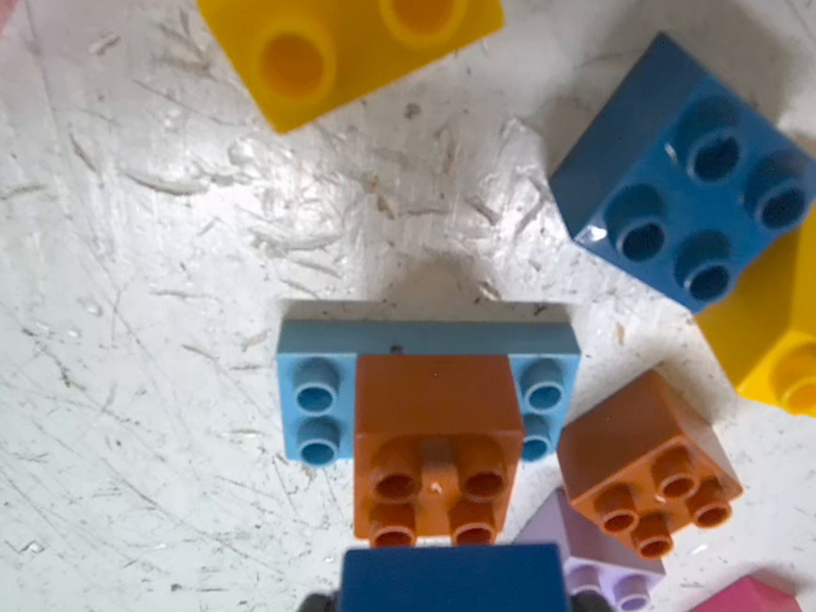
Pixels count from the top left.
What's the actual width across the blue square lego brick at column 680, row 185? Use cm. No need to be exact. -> 4 cm
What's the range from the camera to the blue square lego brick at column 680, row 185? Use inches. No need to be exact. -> 4 in
